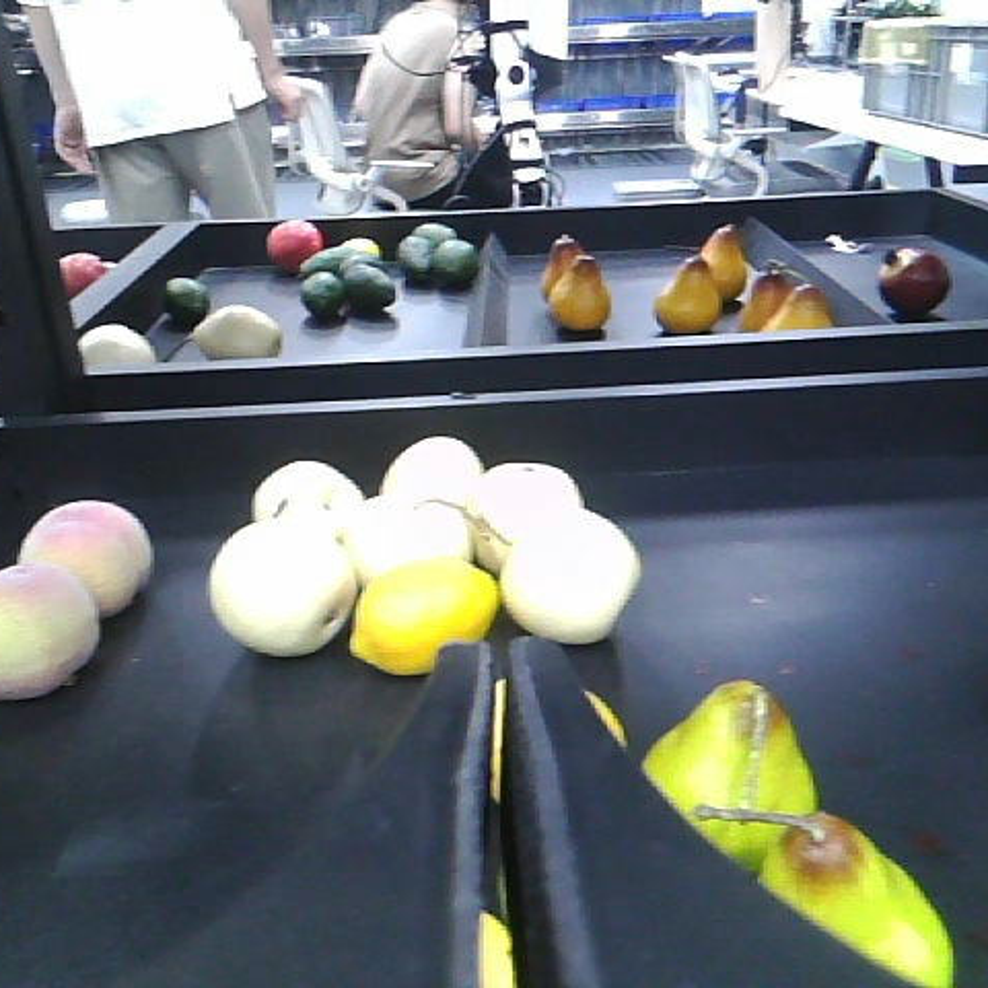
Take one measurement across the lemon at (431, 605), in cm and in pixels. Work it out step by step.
Physical size ≈ 9.0 cm
Edge pixels: (355, 654), (485, 571)
Apparent size = √((485 − 355)² + (654 − 571)²) = 154 px
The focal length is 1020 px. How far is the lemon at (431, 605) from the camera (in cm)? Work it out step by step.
Depth = focal length × physical size / apparent size = 1020 × 9.0 / 154 = 59.6 cm
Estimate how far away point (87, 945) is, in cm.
43.5
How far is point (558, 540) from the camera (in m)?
0.61
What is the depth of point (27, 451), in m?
0.83
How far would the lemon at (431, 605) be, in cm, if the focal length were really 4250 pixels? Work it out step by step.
Depth = focal length × physical size / apparent size = 4250 × 9.0 / 154 = 248.4 cm
